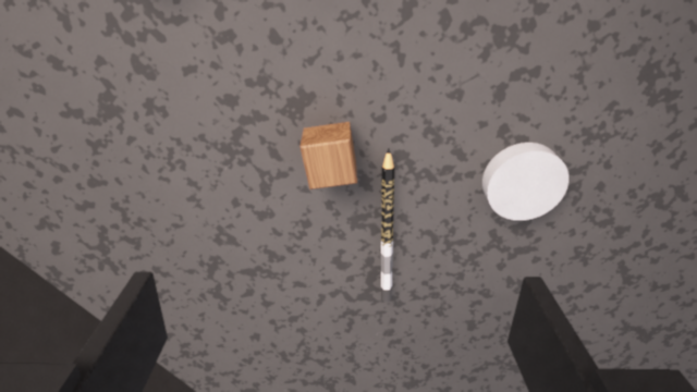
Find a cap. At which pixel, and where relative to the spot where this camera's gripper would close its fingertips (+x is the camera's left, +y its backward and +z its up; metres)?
(525, 181), offset (-0.114, -0.173, 0.036)

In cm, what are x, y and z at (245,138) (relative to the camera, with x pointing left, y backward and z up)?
(6.4, -27.6, 3.6)

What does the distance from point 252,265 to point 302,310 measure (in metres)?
0.059

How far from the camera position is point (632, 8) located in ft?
0.781

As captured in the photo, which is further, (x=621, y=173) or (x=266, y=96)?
(x=621, y=173)

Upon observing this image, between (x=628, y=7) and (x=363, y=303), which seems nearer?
(x=628, y=7)

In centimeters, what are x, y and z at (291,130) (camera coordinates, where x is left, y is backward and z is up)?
(3.5, -27.3, 4.1)

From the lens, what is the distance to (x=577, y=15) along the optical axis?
0.240 meters

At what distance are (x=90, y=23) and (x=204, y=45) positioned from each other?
6.1cm

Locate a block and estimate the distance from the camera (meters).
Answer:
(329, 156), 0.251 meters

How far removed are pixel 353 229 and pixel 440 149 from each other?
3.25 inches

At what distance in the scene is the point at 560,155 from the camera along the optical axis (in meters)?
0.283

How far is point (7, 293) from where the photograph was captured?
1.855 feet

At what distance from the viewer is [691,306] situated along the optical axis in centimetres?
35.3

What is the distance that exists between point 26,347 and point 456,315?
0.537 metres

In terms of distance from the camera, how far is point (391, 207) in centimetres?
29.4

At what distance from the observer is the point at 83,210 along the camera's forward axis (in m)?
0.303

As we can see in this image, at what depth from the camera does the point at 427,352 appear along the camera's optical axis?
1.244ft

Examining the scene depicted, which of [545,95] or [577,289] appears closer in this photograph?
[545,95]

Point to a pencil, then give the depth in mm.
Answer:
[387,227], 302 mm
